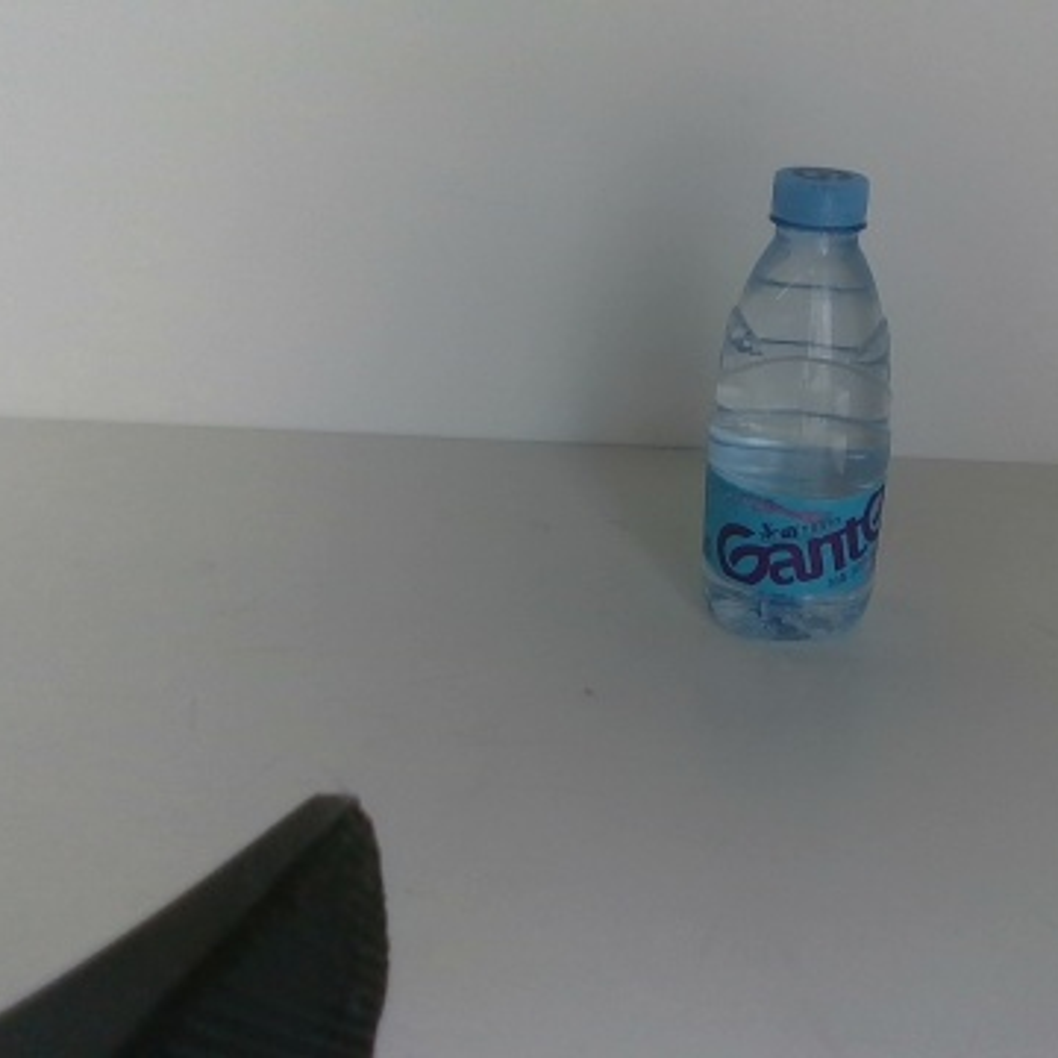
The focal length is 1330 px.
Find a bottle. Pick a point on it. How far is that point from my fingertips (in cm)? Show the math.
Where the fingertips would meet: at (795, 881), depth ≈ 11.9 cm
Bottle: at (803, 371), depth ≈ 46.9 cm
Ahead = object depth − fingertip depth = 46.9 − 11.9 = 35.0 cm
Right of the fingertips ≈ 2.2 cm
Down from the fingertips ≈ -8.6 cm
Total distance = √(ahead² + right² + down²) = √(35.0² + 2.2² + (-8.6)²) = 36.1 cm
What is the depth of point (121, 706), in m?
0.436
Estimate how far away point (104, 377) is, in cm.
63.1
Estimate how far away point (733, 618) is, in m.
0.505
